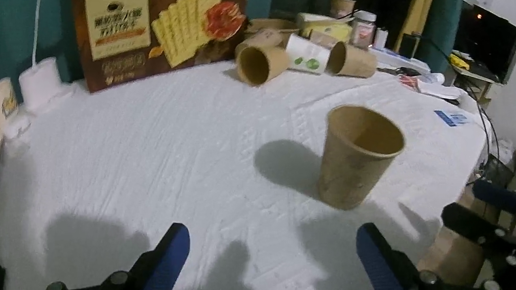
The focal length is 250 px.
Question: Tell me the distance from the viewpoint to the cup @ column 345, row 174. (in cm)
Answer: Roughly 20.4 cm

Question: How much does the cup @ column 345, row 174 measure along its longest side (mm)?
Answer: Roughly 97 mm

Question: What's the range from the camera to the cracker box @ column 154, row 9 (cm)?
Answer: Roughly 33.8 cm

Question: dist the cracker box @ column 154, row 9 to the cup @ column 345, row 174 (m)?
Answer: Roughly 0.403 m

